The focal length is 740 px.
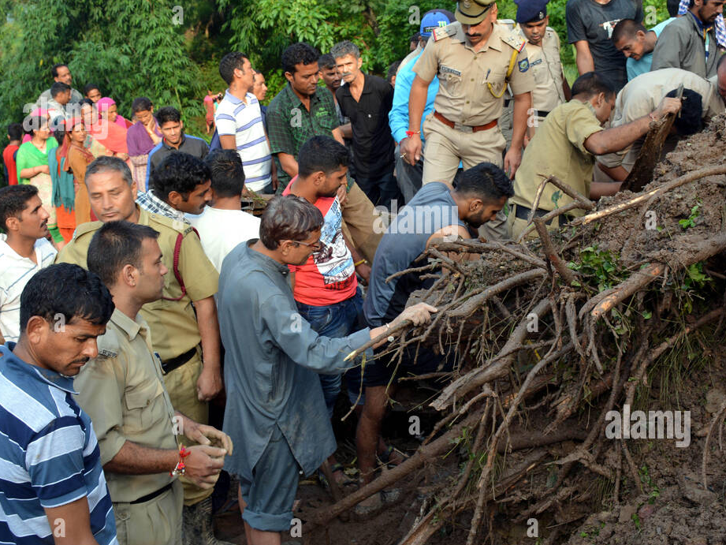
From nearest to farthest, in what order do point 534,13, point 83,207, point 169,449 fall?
1. point 169,449
2. point 534,13
3. point 83,207

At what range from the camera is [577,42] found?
21.1 feet

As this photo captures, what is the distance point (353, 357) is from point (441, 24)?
409cm

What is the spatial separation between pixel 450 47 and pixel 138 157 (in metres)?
4.43

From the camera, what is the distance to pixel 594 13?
6304 millimetres

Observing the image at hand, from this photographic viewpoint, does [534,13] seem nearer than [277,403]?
No

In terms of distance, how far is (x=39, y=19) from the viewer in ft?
44.3

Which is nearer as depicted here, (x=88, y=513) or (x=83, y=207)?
(x=88, y=513)

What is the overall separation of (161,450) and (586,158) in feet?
10.7

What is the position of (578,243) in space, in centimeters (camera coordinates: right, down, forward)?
(111, -15, 374)

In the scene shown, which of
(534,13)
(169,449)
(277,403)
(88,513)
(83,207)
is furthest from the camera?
(83,207)

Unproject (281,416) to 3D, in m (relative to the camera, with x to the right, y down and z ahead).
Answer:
(-0.41, 0.73, 3.84)

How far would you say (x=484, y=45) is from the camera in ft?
18.0

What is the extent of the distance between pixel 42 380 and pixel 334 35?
1138cm

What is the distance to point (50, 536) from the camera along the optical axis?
8.22ft

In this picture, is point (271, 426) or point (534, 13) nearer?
point (271, 426)

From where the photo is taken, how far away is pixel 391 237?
4.43m

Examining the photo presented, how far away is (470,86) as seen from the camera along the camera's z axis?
5.53 meters

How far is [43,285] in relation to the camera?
2471mm

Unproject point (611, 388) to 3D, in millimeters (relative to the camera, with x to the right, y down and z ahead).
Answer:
(1244, 581, 3648)

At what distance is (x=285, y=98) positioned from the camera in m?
6.17

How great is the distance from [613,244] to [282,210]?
1619 millimetres

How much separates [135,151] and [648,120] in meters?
6.22
